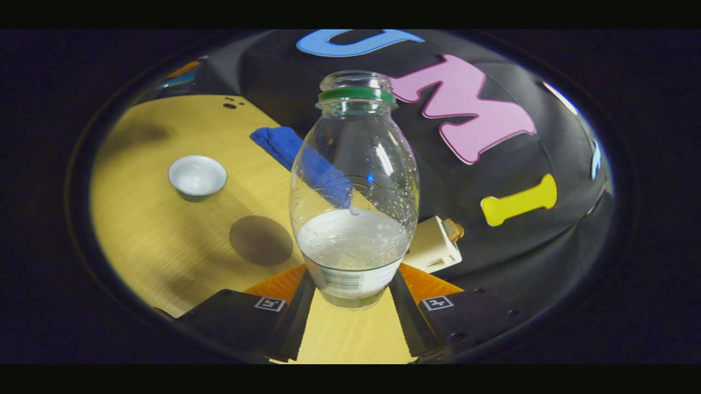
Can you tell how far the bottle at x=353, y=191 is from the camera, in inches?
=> 2.7 in
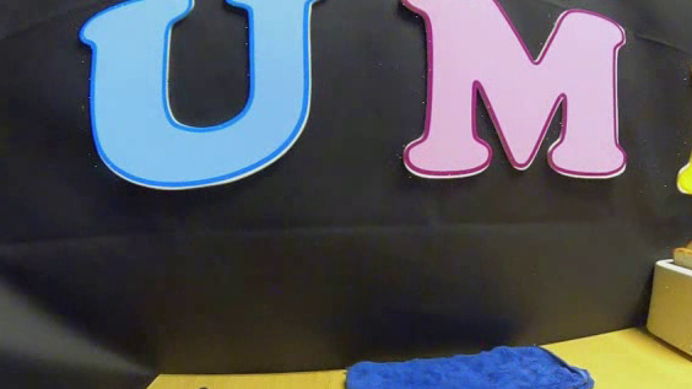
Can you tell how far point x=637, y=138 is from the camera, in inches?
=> 20.3 in
